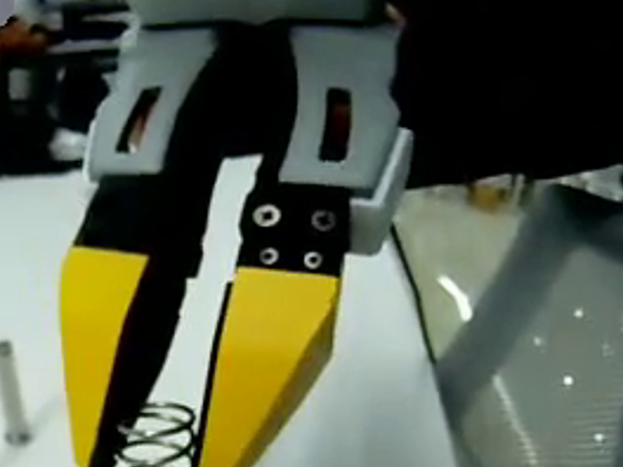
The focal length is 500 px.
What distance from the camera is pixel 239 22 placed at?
5.49 inches

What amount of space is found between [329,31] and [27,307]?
359mm

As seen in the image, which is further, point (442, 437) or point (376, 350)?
point (376, 350)

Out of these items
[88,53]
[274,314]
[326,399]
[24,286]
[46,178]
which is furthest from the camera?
[88,53]

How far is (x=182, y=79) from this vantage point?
131mm

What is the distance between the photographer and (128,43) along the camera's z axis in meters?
0.141

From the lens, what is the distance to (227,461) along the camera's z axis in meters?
0.081

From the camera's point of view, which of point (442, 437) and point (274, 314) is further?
point (442, 437)

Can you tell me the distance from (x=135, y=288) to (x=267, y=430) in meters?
0.038

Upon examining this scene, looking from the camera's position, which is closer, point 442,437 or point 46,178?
point 442,437

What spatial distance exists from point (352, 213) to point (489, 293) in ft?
0.868

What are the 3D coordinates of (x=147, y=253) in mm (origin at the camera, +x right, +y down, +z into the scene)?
(-34, 4, 100)

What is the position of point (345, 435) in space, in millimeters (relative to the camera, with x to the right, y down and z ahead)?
(23, 108, 262)

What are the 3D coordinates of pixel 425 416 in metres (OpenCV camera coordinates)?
(0.075, 0.105, 0.288)

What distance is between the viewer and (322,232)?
101mm

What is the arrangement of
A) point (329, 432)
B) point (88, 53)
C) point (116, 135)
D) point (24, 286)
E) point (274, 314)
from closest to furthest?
point (274, 314) < point (116, 135) < point (329, 432) < point (24, 286) < point (88, 53)

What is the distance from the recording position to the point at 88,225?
0.103 meters

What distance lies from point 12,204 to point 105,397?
86.5cm

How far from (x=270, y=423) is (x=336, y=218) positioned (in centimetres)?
4.3

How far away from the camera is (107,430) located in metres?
0.085

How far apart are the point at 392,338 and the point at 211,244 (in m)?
0.284

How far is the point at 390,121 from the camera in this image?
0.390 ft

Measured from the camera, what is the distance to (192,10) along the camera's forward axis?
0.136 meters
